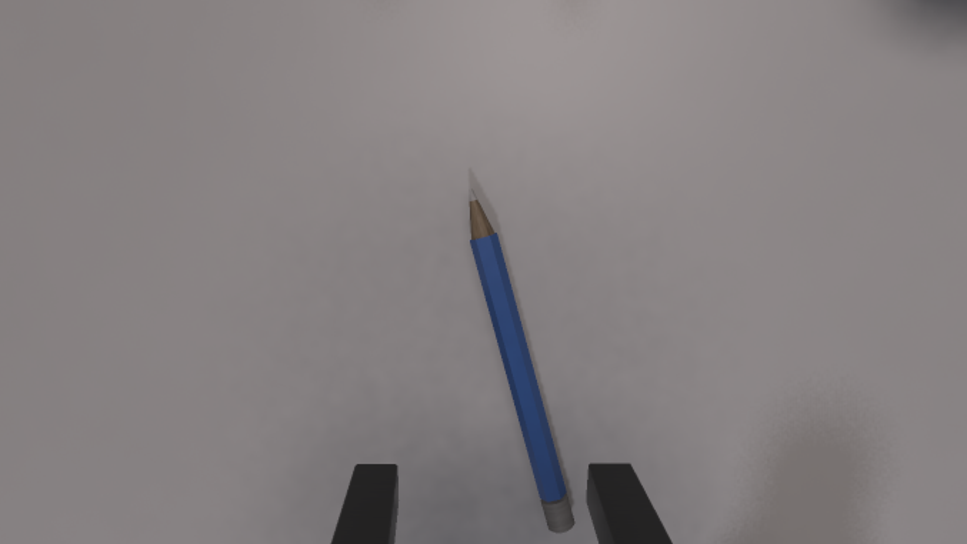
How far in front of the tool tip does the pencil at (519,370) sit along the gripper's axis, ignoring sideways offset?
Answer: Roughly 8.3 centimeters.
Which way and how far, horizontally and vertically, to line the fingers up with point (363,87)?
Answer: 3.8 centimeters left / 7.8 centimeters up.
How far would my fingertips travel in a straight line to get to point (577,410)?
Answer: Roughly 9.8 centimeters.
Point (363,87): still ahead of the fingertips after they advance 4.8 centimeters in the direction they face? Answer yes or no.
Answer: Yes.
